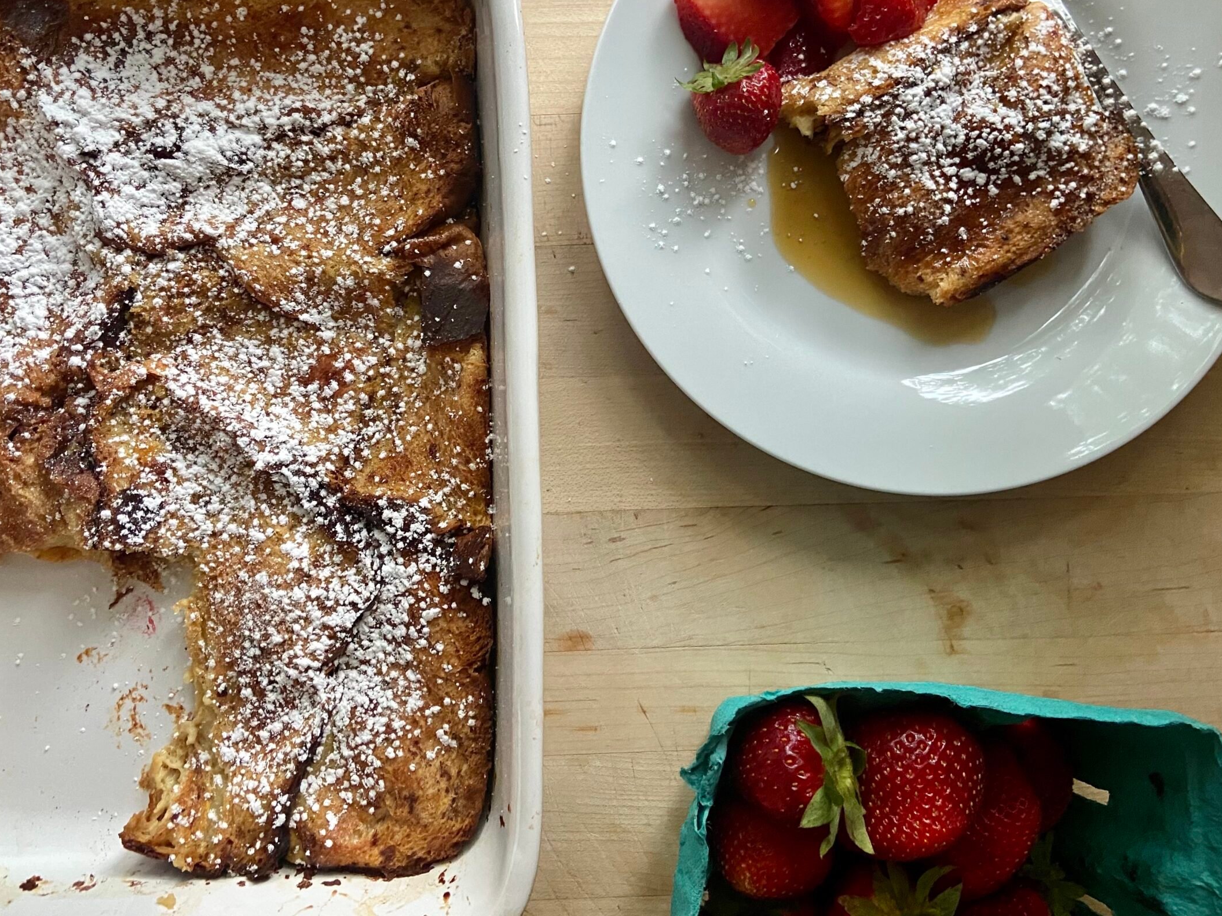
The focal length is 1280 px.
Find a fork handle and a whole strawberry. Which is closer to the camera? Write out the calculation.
Fork handle: pixel (1177, 200), depth ≈ 45.0 cm
Whole strawberry: pixel (917, 781), depth ≈ 39.6 cm
Comparison: 39.6 < 45.0
Answer: whole strawberry
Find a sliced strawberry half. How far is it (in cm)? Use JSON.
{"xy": [730, 12], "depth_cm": 44.1}
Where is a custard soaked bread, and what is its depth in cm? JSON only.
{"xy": [204, 355], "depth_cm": 42.6}
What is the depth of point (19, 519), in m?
0.43
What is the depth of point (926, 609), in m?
0.47
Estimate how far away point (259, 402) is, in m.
0.42
